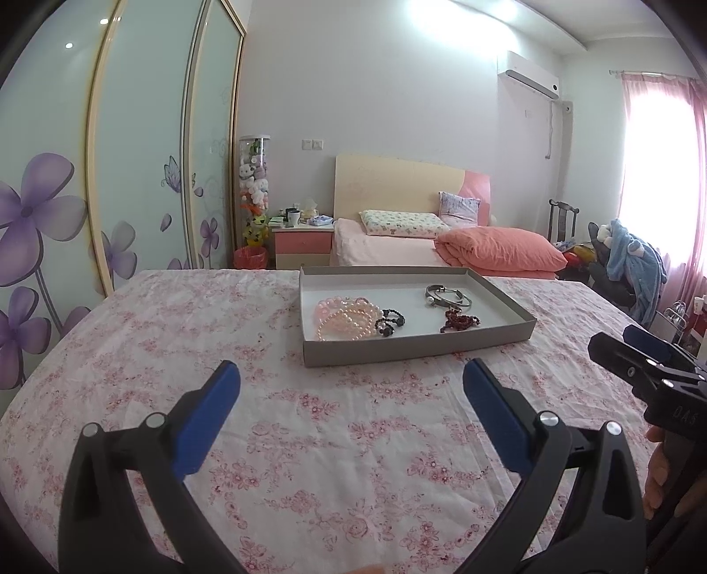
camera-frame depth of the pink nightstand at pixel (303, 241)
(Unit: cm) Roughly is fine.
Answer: 201 cm
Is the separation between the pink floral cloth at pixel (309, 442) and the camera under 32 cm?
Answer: yep
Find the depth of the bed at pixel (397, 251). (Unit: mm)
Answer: 1637 mm
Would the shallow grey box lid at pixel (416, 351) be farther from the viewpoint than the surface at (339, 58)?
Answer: nope
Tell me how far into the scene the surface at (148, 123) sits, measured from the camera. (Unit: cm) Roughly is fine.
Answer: 77 cm
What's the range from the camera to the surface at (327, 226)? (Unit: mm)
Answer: 2052 mm
